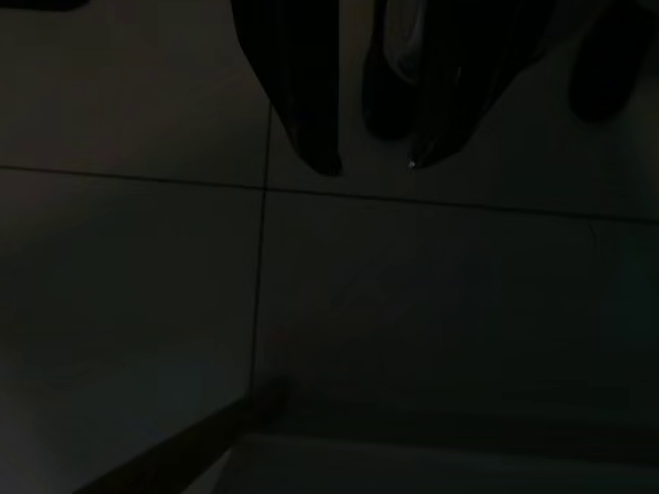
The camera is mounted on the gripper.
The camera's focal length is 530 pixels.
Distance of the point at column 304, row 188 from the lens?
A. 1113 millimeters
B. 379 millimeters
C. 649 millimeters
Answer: C
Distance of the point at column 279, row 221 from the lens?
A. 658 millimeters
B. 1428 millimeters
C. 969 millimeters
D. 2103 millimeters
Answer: A
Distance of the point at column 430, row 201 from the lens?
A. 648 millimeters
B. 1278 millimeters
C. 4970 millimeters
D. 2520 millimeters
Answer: A
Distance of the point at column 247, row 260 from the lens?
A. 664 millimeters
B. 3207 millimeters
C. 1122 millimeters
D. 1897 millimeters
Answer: A
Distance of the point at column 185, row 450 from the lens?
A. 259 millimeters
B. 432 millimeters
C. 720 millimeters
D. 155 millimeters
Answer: B
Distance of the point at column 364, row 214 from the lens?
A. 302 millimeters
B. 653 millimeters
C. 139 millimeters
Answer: B
